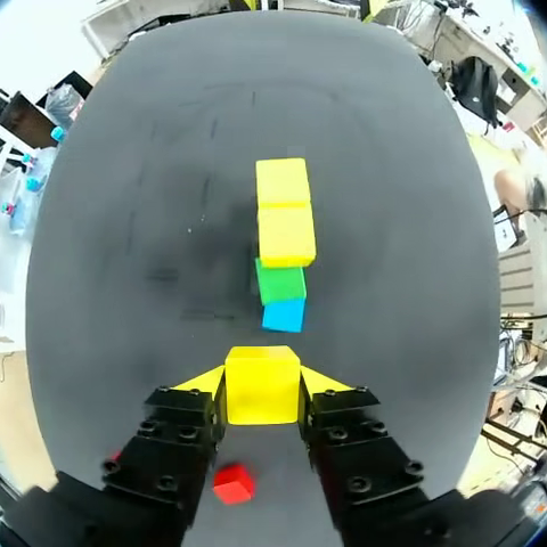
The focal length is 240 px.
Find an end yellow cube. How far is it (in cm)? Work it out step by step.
Pixel: (287, 242)
Edge pixels: (259, 239), (314, 234)
Apparent size = √((314 - 259)² + (239 - 234)²) = 55 px
True size ≈ 3.0 cm
Depth = focal length × true size / apparent size = 240 × 3.0 / 55 = 13.1 cm
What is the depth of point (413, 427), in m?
0.190
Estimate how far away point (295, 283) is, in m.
0.154
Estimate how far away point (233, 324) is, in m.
0.214
